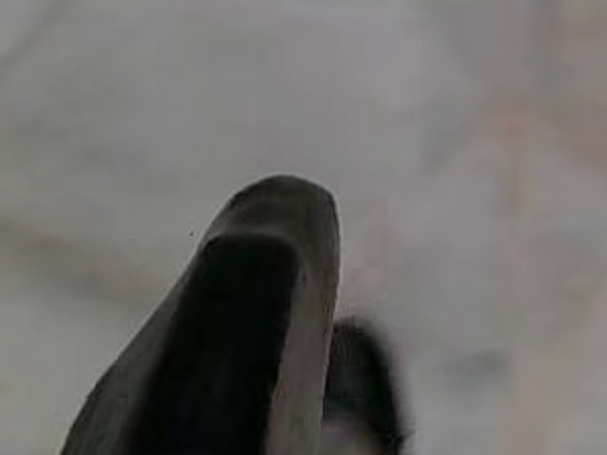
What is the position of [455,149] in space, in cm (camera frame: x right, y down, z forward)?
(11.8, -6.0, 62.1)

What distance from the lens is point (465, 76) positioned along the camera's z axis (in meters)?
0.620

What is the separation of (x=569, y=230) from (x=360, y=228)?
0.159 m

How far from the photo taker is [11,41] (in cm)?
65.3

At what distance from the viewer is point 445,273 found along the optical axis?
0.623 meters

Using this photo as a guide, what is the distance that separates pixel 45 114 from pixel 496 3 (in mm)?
361

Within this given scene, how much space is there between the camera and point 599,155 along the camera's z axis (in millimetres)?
608

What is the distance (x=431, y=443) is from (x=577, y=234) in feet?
0.626

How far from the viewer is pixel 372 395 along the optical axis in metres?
0.621

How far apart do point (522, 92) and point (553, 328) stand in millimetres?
181

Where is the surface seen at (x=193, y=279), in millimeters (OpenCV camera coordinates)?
(-9, 4, 73)

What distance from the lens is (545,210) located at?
614mm

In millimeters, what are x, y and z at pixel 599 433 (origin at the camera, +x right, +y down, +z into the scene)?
(221, 153, 610)

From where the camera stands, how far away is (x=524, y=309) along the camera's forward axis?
2.021 ft

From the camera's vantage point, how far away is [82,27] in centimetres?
64.8

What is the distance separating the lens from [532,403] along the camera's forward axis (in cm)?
61.6
